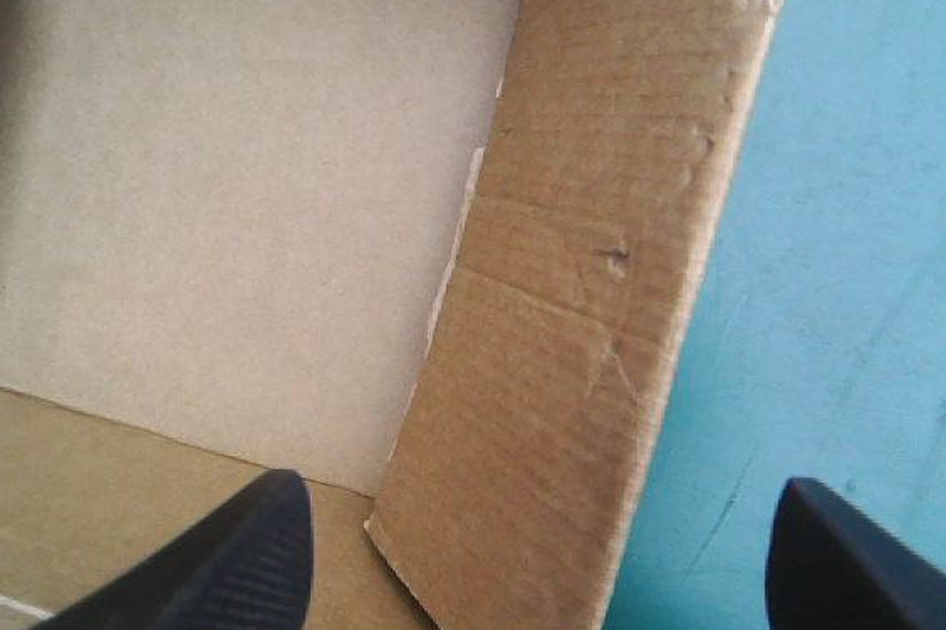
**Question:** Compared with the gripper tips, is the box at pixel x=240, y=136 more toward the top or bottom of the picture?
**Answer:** Top.

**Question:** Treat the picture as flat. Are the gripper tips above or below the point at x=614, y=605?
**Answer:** Above.

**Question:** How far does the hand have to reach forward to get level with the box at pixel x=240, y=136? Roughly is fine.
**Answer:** Approx. 0.17 metres.

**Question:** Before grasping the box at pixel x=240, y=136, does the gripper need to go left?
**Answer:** Yes.

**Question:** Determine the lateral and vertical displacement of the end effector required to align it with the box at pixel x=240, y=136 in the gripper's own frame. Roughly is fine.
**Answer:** Left 0.09 metres, up 0.03 metres.

